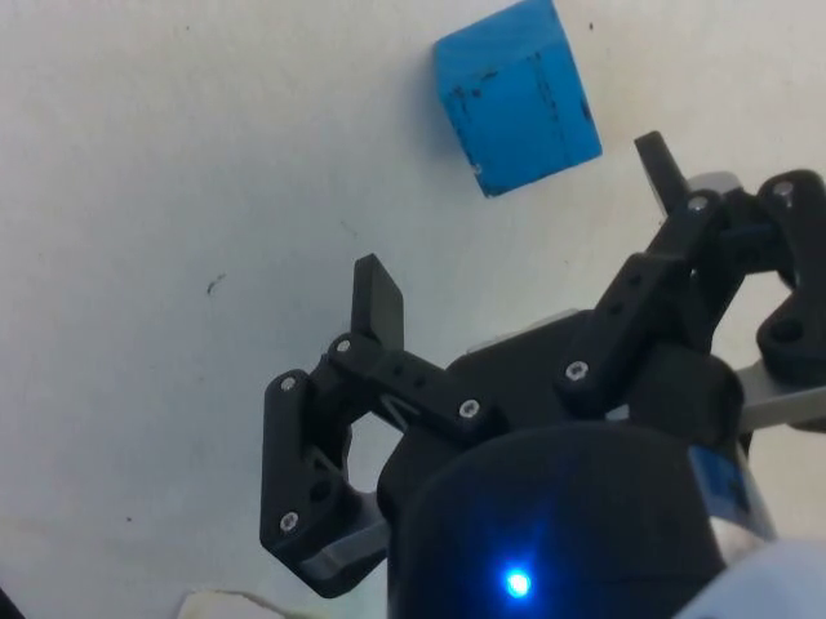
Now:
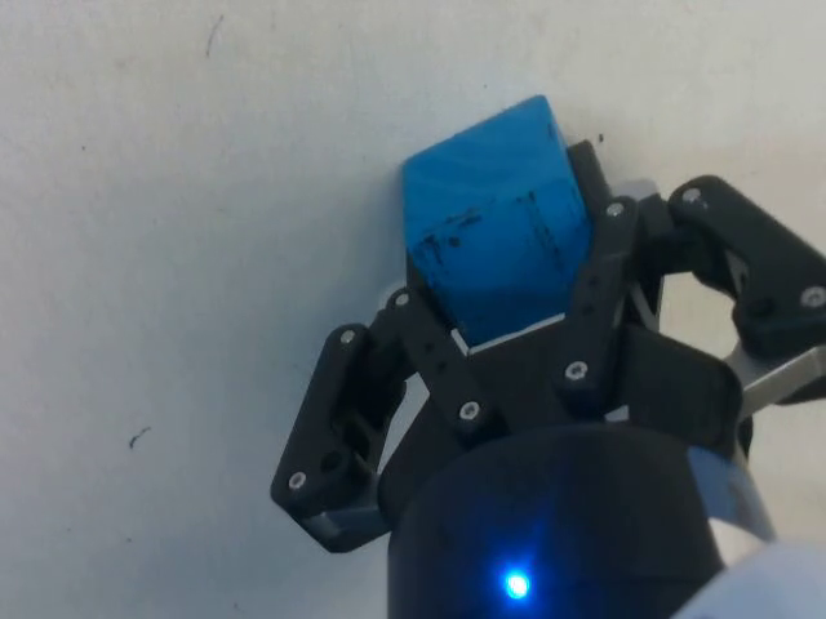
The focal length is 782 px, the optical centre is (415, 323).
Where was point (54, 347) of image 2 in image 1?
[153, 200]
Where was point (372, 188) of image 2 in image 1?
[410, 66]
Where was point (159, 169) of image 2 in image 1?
[244, 47]
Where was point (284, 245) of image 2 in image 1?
[338, 115]
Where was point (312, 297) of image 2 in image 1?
[359, 161]
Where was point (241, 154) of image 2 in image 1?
[309, 34]
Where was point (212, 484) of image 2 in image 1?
[272, 328]
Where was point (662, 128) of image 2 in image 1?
[641, 18]
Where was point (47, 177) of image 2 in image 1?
[158, 52]
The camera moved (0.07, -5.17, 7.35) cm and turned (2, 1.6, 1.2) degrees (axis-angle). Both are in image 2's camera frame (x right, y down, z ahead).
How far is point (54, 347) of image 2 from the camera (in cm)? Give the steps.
Match in image 1: (153, 200)
Lens distortion: small
Corrected for the turn = (153, 200) rotated by (-2, -1.6, -1.2) degrees = (128, 233)
Parallax in y = 233 - 347 = -114 px
Pixels from centre = 233 - 323 = -90 px
Depth = (focal length · move down - pixels from centre · move ahead) / parallax = (782 · (-5.17) - (-90) · 7.35) / (-114) = (-4042.94 - (-661.5)) / (-114) = -3381.44 / (-114) = 29.7 cm
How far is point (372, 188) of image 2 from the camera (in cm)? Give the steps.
Match in image 1: (410, 66)
Lens distortion: small
Corrected for the turn = (410, 66) rotated by (-2, -1.6, -1.2) degrees = (383, 96)
Parallax in y = 96 - 188 = -92 px
Pixels from centre = 96 - 323 = -227 px
Depth = (focal length · move down - pixels from centre · move ahead) / parallax = (782 · (-5.17) - (-227) · 7.35) / (-92) = (-4042.94 - (-1668.45)) / (-92) = -2374.49 / (-92) = 25.8 cm
